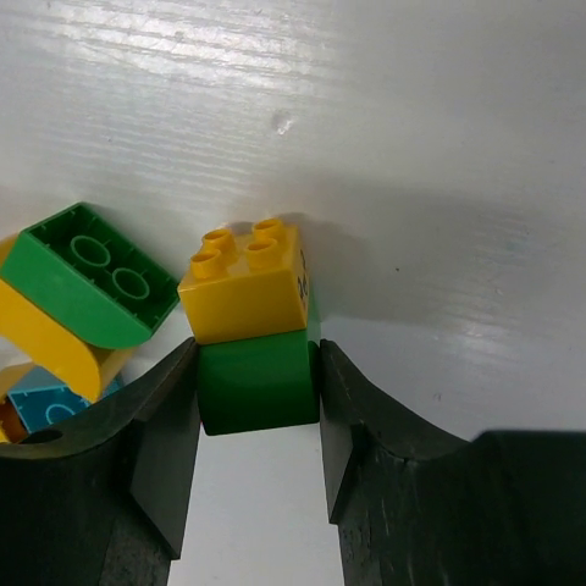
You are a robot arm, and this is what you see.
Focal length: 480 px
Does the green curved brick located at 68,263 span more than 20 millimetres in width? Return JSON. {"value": true}
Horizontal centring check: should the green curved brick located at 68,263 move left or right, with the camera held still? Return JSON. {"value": "right"}
